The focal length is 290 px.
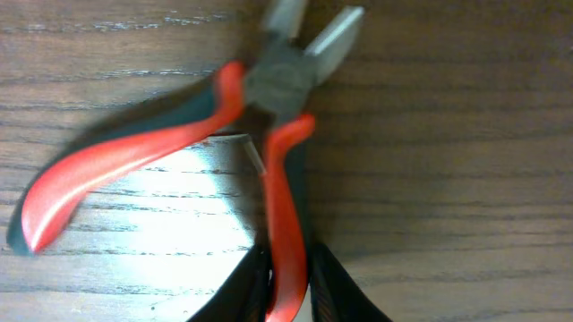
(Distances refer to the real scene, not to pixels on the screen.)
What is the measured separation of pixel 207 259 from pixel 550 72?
0.113m

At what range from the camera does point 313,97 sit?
7.7 centimetres

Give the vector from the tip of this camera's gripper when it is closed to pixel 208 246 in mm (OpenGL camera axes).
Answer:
(-25, 6, -1)

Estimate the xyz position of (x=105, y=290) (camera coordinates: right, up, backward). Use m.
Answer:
(-0.065, -0.047, -0.104)

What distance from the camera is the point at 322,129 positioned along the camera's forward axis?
0.080m

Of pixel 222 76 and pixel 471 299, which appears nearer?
pixel 222 76

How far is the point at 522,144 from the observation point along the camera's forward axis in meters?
0.082

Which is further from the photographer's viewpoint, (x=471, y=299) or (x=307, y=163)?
(x=471, y=299)

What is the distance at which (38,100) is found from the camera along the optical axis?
0.252 ft

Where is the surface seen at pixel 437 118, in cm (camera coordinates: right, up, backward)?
(4.2, 1.1, -7.9)

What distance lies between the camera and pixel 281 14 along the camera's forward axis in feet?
0.228

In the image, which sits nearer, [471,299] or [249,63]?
[249,63]

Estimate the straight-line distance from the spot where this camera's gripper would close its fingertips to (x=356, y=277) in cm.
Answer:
2.7

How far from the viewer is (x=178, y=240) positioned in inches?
3.75

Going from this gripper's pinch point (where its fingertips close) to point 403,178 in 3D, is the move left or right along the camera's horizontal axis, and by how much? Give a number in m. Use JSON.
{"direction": "right", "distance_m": 0.036}

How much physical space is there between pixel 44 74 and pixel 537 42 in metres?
0.125

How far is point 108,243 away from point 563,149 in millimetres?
143

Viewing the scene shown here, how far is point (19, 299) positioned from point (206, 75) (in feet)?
0.360

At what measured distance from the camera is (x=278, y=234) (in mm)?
88

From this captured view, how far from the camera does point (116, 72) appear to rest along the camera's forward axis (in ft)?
0.243

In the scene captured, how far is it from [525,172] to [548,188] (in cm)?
1.0

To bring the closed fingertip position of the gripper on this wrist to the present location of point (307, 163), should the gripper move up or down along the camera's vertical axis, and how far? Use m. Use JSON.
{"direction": "up", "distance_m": 0.034}

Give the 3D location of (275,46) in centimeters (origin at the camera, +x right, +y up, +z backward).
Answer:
(-0.2, 2.8, -7.2)

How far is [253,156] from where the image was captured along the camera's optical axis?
0.274 feet

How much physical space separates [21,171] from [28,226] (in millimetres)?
18
